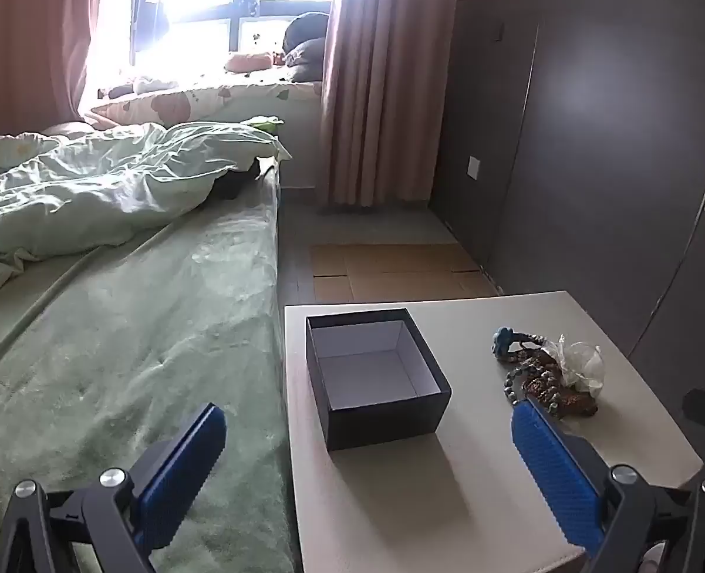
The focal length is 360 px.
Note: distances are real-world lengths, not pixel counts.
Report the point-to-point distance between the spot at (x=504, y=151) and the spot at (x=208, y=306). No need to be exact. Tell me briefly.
About 1209mm.
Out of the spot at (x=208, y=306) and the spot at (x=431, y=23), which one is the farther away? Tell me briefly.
The spot at (x=431, y=23) is the farther one.
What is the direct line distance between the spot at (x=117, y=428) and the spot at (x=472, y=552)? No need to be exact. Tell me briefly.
Somewhere around 333mm.
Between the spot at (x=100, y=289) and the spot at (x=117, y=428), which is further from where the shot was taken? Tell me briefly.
It would be the spot at (x=100, y=289).
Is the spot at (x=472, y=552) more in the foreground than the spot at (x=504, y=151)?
Yes.
